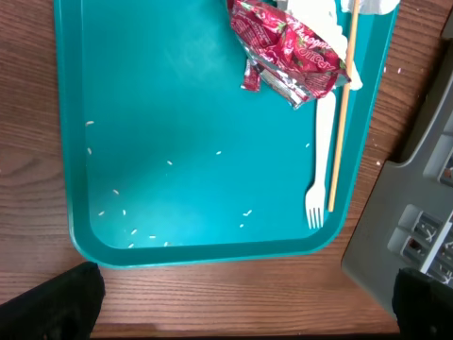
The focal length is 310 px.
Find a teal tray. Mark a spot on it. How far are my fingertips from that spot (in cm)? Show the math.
Where the fingertips would meet: at (246, 279), depth ≈ 9.5 cm
Teal tray: at (152, 58), depth ≈ 26.4 cm
Ahead = object depth - fingertip depth = 26.4 - 9.5 = 16.9 cm
Right of the fingertips ≈ -8.3 cm
Down from the fingertips ≈ -13.1 cm
Distance = √(ahead² + right² + down²) = √(16.9² + (-8.3)² + (-13.1)²) = 22.9 cm
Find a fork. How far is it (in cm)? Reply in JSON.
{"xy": [314, 194], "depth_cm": 36.0}
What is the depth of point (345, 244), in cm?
42.0
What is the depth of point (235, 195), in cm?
33.4
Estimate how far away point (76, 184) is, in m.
0.272
